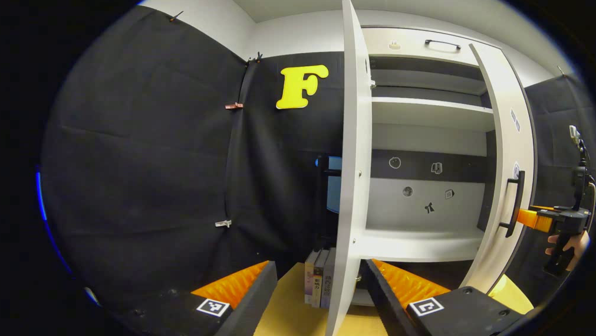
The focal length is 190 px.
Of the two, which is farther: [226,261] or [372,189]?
[226,261]

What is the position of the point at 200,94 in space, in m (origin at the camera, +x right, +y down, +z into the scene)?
(-0.477, -0.396, 0.754)

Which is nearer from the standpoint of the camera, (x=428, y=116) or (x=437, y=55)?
(x=437, y=55)

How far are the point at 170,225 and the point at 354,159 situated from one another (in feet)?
2.544

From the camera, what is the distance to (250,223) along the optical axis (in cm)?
95.3

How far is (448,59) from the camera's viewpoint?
1.015 ft

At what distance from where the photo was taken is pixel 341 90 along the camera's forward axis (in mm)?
912

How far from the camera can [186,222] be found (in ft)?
2.259

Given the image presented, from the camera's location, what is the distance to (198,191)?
767 millimetres

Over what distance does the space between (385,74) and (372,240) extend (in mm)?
625

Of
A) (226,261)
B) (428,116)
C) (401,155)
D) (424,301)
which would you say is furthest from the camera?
(226,261)

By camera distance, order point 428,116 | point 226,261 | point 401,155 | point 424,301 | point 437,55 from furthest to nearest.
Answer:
point 226,261
point 401,155
point 428,116
point 437,55
point 424,301

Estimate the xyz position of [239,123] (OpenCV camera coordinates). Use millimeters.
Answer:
(-323, -274, 962)

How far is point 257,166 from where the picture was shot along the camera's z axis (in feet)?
3.165

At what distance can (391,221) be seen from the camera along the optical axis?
627 millimetres

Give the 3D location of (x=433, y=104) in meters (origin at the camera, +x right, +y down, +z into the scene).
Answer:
(0.342, -0.192, 0.369)

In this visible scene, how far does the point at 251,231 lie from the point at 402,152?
858 mm

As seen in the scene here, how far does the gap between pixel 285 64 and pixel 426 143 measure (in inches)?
38.36

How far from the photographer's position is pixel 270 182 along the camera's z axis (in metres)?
0.943

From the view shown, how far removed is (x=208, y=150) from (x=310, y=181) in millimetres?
535

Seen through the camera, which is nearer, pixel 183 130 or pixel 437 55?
pixel 437 55

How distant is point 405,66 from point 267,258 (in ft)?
3.905

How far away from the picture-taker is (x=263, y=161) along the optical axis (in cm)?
95.1
